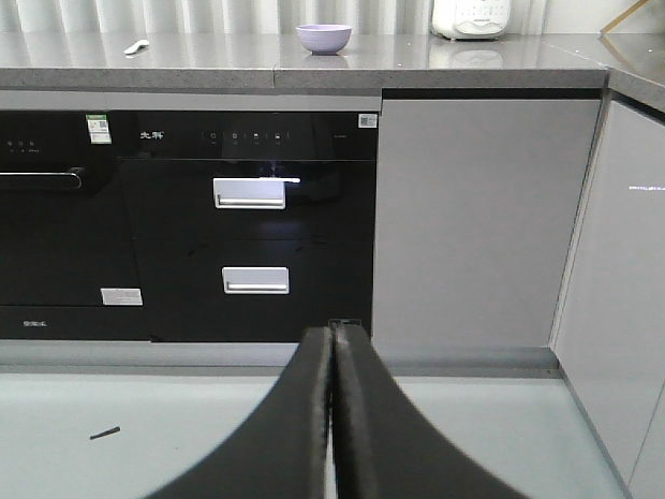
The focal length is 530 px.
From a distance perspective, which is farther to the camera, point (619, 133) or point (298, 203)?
point (298, 203)

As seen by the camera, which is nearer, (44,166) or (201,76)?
(201,76)

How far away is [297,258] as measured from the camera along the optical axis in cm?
131.6

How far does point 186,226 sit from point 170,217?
0.141 ft

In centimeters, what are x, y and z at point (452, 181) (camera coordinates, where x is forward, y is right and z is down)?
(120.1, 27.0, -15.3)

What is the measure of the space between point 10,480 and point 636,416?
4.257ft

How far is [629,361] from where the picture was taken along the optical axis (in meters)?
1.021

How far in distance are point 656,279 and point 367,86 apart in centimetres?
64.6

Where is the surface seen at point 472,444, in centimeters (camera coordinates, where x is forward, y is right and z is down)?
(127.5, 32.9, 46.0)

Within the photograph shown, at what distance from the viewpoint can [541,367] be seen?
1.470 m

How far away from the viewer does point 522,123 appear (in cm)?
113.2

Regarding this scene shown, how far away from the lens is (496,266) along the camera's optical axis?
130.6cm

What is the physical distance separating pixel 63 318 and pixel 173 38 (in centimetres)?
84.0

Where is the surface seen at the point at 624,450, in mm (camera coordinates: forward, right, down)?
(1039, 560, 385)

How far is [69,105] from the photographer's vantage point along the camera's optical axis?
114.6cm

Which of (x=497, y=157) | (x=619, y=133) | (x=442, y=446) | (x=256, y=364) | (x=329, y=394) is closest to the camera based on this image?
(x=442, y=446)

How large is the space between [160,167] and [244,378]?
0.628m

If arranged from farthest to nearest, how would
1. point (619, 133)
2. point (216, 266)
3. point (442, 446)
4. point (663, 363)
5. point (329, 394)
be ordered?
point (216, 266) > point (619, 133) > point (663, 363) > point (329, 394) > point (442, 446)

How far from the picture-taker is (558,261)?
1291 mm

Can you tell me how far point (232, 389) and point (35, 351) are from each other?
552 mm

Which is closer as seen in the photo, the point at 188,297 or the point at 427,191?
the point at 427,191

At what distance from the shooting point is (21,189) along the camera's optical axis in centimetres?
123.4

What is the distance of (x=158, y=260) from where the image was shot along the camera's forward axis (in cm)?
132.8
